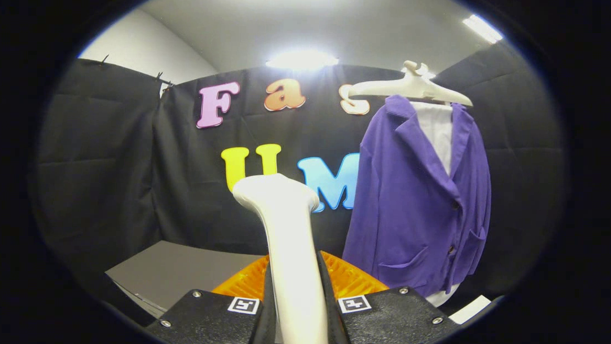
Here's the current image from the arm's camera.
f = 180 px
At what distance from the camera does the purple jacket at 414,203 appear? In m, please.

It's about 0.307m away.

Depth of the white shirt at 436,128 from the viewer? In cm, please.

The depth is 31.6cm.

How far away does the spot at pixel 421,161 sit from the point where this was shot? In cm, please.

Around 28.8cm.

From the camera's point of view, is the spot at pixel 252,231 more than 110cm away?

No

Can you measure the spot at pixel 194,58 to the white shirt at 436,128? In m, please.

Straight line: 2.333m.

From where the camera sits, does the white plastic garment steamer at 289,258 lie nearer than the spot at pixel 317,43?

Yes

